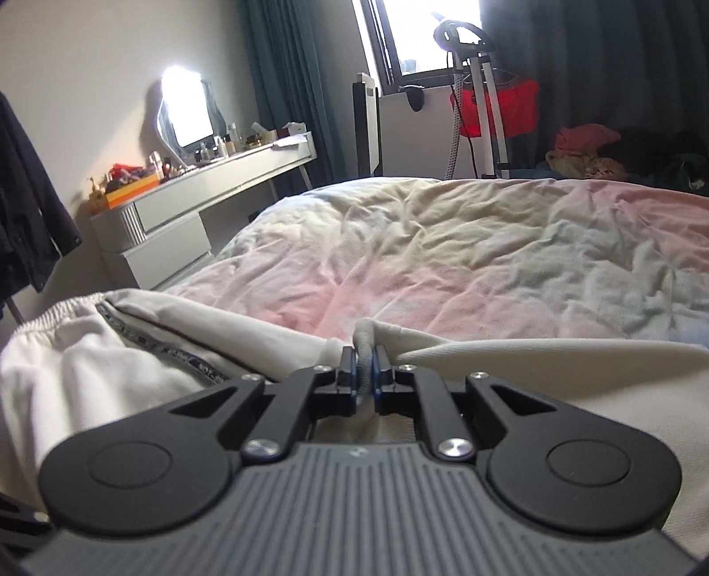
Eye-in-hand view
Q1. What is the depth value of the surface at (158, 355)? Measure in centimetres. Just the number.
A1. 25

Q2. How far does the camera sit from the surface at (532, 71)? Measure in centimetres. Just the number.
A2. 114

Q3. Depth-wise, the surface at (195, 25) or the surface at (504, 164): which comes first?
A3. surface at (504, 164)

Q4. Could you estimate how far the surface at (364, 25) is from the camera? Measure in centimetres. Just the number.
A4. 154

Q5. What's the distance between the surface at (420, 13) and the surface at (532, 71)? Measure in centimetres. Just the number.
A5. 74

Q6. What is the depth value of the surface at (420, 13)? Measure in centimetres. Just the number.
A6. 138

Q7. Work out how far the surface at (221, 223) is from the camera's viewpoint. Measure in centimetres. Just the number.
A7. 178

